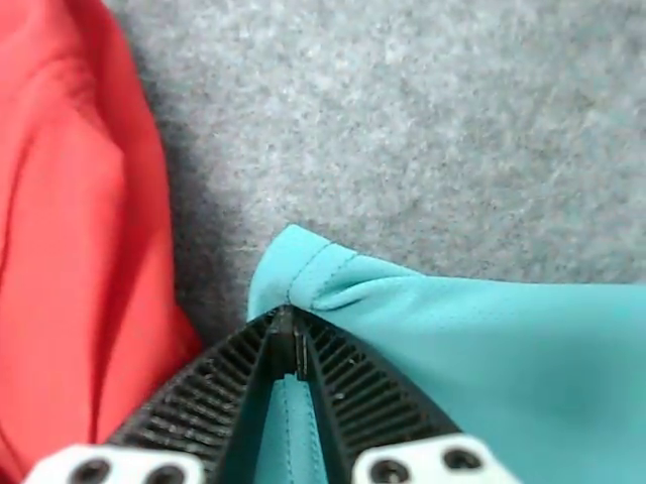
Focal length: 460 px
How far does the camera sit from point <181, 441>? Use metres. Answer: ~0.080 m.
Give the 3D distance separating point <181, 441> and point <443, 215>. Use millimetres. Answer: ~83 mm.
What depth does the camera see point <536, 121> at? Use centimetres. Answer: ~11.5 cm.
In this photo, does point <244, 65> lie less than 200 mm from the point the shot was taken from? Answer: Yes.
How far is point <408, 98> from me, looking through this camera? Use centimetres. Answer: ~11.8 cm.
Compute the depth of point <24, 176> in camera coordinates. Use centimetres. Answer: ~9.9 cm.
